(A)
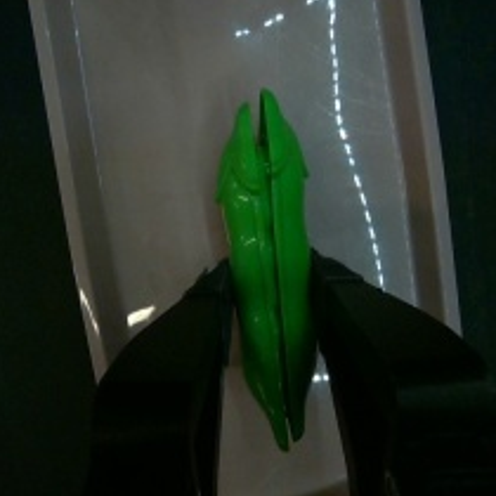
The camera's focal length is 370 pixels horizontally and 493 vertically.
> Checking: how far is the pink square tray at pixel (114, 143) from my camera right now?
The picture puts the pink square tray at pixel (114, 143) at a depth of 14.9 cm.
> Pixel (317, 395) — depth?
Along the camera's viewing axis, pixel (317, 395) is 15.8 cm out.
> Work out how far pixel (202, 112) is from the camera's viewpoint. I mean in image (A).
Pixel (202, 112) is at a depth of 14.7 cm.
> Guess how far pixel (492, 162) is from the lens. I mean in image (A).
From where the picture was taken, pixel (492, 162) is about 15.1 cm away.
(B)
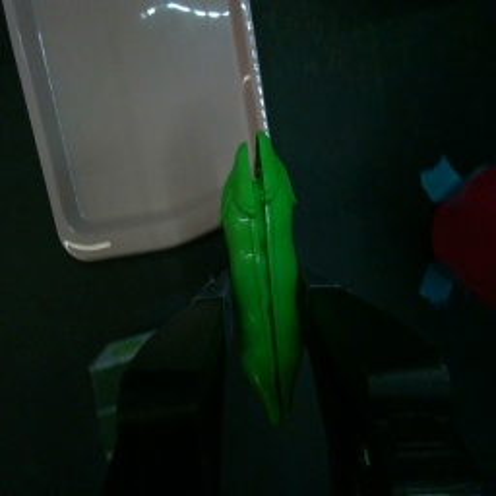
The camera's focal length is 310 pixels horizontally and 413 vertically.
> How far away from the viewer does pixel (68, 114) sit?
Measured from the camera, pixel (68, 114) is 19.4 cm away.
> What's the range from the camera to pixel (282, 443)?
Seen from the camera, pixel (282, 443) lies at a depth of 23.9 cm.
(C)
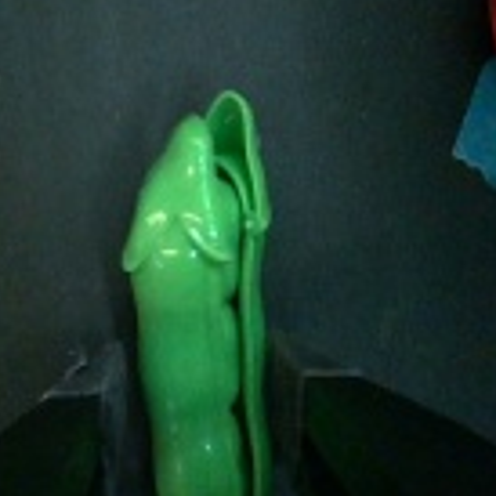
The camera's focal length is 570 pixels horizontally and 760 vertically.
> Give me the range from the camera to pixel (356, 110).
From the viewpoint of this photo, pixel (356, 110) is 16.7 cm away.
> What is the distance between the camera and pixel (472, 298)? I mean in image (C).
The camera sees pixel (472, 298) at a depth of 17.9 cm.
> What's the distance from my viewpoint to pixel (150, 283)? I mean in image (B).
The camera's distance to pixel (150, 283) comes out to 21.7 cm.
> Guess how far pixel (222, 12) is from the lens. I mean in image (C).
The range from the camera to pixel (222, 12) is 15.7 cm.
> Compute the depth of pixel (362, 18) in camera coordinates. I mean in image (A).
The camera sees pixel (362, 18) at a depth of 14.1 cm.
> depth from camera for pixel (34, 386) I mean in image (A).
Relative to the camera, pixel (34, 386) sits at a depth of 16.7 cm.
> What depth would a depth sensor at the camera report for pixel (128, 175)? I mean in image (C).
The z-distance from the camera to pixel (128, 175) is 15.3 cm.
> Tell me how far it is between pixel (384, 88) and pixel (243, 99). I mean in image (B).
distance from pixel (384, 88) to pixel (243, 99) is roughly 10.4 cm
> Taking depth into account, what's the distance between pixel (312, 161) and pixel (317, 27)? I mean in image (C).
Between pixel (312, 161) and pixel (317, 27), the distance is 2.7 cm.
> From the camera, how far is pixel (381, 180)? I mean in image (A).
The camera's distance to pixel (381, 180) comes out to 14.7 cm.
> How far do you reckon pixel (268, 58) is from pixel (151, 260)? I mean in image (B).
The direct distance between pixel (268, 58) and pixel (151, 260) works out to 13.2 cm.
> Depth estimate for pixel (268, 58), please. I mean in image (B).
From where the picture was taken, pixel (268, 58) is about 20.7 cm away.
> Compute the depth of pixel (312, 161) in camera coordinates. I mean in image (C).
Relative to the camera, pixel (312, 161) sits at a depth of 16.5 cm.
